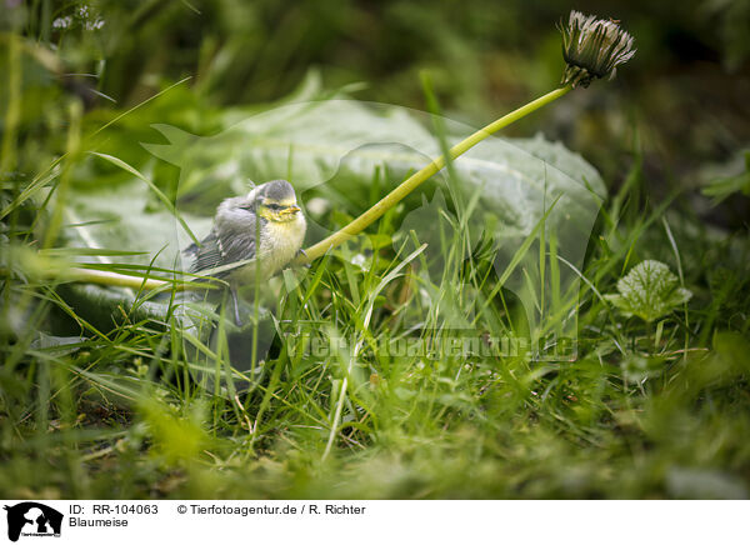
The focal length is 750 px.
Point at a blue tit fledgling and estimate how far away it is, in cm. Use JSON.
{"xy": [251, 236], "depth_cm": 34.5}
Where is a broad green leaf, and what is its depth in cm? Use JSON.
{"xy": [649, 291], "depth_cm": 36.3}
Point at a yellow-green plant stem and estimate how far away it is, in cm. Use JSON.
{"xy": [349, 228], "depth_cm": 36.2}
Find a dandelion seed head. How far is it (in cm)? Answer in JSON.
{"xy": [593, 48], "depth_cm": 31.8}
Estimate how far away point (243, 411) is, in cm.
34.3
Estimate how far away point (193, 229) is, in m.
0.38
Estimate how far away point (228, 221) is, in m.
0.35
